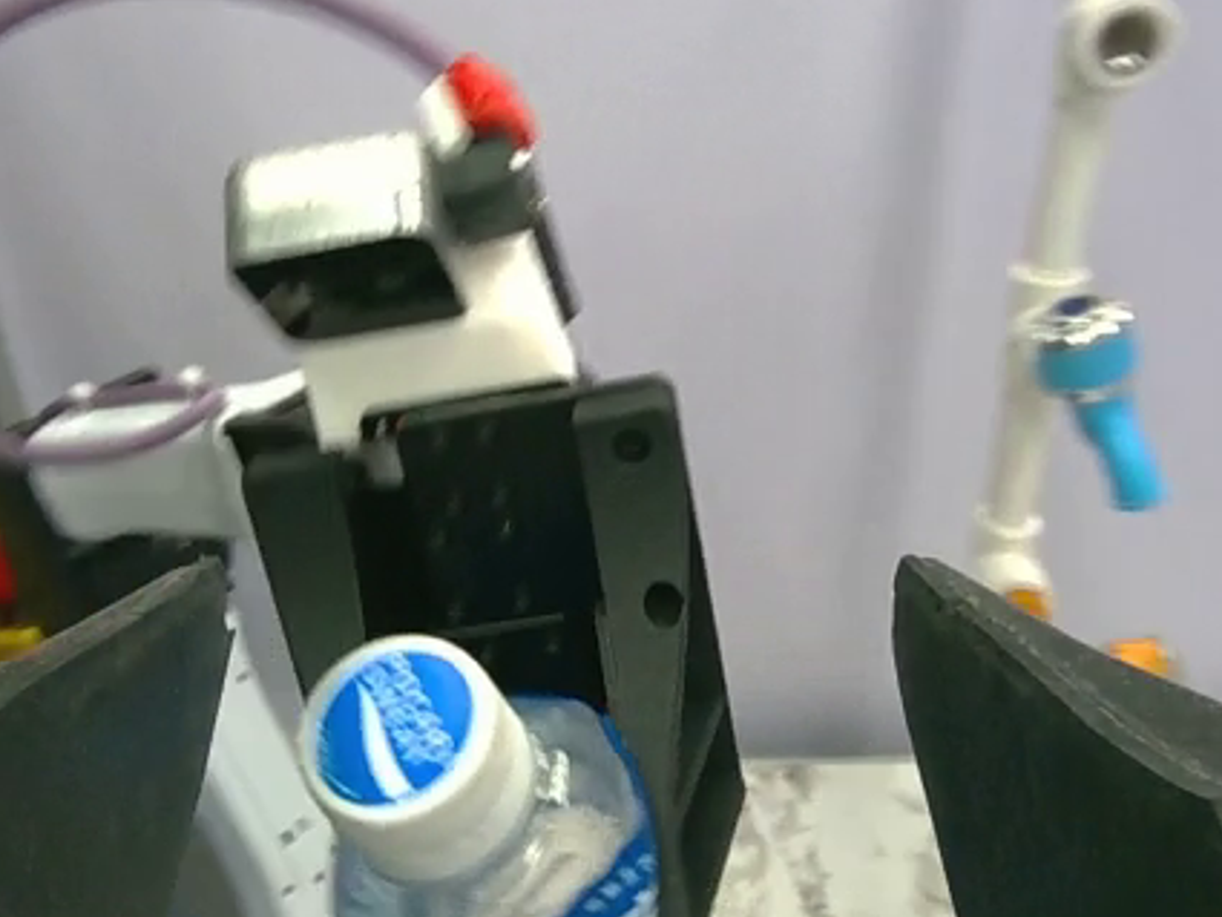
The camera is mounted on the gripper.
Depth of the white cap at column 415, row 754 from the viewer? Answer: 15.8 centimetres
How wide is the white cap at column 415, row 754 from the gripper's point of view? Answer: 2.9 centimetres
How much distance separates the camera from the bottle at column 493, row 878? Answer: 17.5 centimetres
